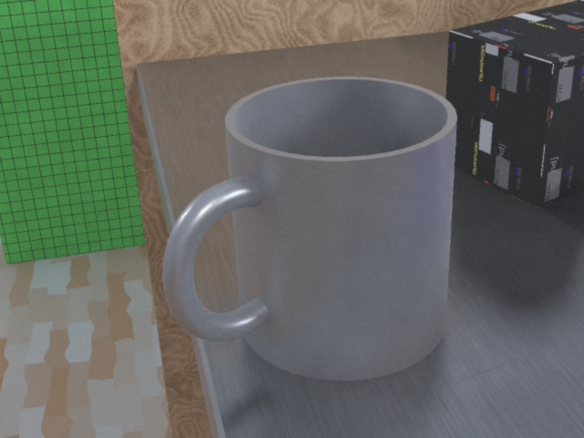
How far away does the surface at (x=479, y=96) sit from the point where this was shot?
0.425 meters

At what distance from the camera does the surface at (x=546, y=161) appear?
0.403 meters

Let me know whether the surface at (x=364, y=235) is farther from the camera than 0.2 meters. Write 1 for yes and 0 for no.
1

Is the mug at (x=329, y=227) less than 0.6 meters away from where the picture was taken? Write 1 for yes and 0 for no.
1

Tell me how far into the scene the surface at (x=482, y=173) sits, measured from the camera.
0.440 meters

